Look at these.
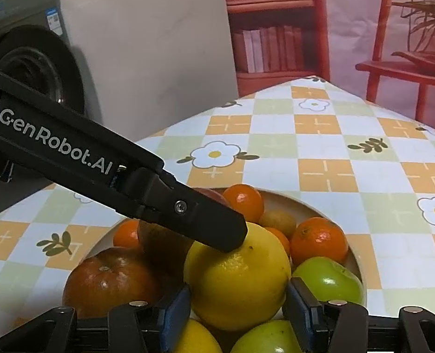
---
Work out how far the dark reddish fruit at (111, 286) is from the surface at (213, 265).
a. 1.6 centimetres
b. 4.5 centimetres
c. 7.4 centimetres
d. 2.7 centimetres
c.

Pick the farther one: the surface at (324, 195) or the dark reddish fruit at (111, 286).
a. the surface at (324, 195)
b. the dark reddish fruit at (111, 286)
a.

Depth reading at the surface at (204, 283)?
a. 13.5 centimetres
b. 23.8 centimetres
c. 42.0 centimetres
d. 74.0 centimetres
a.

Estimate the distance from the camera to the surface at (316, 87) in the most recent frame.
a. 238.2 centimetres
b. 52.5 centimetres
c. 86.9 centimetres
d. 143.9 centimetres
b.

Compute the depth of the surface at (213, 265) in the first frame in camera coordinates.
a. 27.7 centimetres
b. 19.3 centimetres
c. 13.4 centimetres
c.

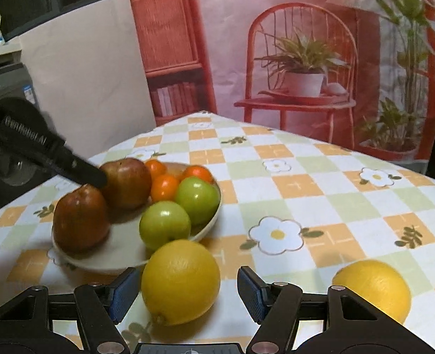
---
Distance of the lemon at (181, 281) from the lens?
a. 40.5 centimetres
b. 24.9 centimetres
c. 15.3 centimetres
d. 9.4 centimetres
c.

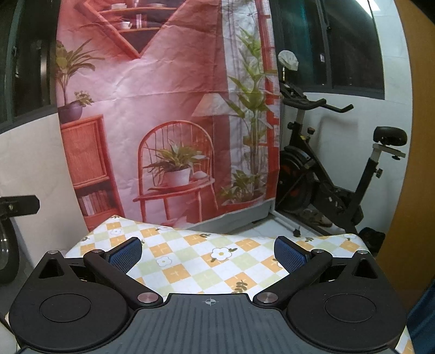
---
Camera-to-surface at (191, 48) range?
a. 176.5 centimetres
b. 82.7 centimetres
b.

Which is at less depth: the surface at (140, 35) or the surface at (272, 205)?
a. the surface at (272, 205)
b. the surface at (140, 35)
b.

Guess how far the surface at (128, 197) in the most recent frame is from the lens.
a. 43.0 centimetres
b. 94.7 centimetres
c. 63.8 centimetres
b.

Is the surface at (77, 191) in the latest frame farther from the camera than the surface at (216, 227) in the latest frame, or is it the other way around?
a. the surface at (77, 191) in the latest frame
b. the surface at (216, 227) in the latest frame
b.

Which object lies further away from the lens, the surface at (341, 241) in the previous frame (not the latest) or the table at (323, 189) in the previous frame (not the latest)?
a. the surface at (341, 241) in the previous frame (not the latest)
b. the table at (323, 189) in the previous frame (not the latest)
b.

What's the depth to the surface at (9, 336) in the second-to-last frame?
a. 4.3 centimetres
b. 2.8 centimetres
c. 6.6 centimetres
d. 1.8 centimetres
a.

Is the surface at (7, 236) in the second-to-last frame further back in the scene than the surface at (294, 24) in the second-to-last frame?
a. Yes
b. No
b.

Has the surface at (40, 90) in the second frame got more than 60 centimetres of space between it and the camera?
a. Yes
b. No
a.

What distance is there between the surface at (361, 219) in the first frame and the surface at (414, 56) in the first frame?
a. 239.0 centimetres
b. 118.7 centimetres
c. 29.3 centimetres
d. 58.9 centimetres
d.

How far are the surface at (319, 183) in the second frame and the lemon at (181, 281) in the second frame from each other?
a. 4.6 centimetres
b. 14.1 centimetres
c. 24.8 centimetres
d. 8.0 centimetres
c.

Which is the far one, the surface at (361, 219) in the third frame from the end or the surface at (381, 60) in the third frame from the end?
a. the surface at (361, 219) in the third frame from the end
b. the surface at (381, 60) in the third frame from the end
b.

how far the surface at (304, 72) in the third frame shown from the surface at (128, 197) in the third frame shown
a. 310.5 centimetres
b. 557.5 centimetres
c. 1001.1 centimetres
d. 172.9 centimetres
d.

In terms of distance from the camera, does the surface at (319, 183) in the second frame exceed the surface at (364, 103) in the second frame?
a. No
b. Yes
a.

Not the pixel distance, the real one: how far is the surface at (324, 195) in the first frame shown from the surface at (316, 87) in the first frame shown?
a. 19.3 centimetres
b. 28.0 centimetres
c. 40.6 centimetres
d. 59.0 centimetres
b.

